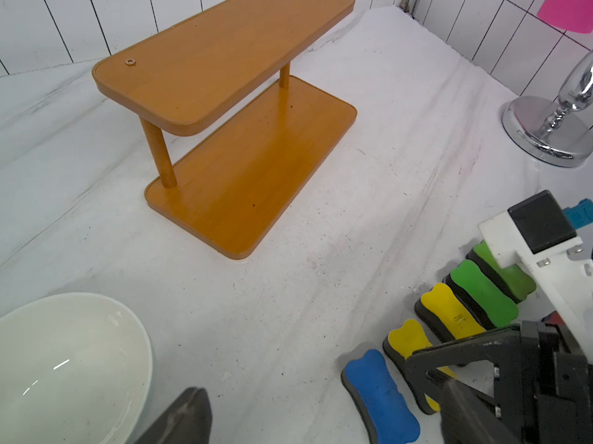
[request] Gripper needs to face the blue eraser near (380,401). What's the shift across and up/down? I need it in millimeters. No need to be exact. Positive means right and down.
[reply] (+52, +152)
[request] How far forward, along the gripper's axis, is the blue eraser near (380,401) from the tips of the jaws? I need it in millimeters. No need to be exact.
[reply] 104
